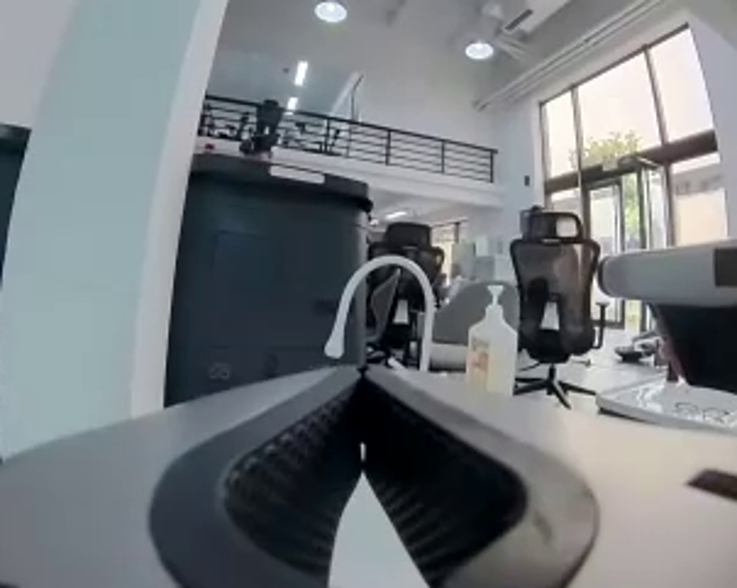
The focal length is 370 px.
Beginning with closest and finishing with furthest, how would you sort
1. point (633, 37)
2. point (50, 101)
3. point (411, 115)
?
point (50, 101) < point (633, 37) < point (411, 115)

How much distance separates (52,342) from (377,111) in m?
6.230

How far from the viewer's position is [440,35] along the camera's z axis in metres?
5.607

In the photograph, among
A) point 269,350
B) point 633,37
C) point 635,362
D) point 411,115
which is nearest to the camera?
point 269,350

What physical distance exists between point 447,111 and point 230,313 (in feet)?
21.668

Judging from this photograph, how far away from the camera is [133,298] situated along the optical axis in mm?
457

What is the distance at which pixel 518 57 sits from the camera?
5.330m

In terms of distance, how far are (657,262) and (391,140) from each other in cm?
633.0

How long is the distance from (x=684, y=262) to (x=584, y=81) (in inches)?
280.39

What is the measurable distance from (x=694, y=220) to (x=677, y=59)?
2.302m

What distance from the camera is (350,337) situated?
37.85 inches

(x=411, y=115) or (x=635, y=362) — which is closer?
(x=635, y=362)

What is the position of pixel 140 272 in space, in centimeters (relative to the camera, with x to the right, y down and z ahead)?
(-30.9, -1.7, 45.7)

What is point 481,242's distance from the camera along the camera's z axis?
666.8 centimetres

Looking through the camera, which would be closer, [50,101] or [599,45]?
[50,101]

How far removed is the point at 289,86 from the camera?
5348mm

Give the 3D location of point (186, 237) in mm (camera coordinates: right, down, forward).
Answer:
(-397, -109, 750)

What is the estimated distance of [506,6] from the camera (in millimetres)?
4323

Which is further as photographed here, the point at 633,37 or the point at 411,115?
the point at 411,115

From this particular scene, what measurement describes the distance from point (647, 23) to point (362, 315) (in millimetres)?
5989

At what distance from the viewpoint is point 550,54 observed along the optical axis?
4738 mm

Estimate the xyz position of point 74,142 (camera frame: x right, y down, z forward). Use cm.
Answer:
(-41.8, -18.9, 40.2)

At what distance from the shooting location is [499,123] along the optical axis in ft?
21.573
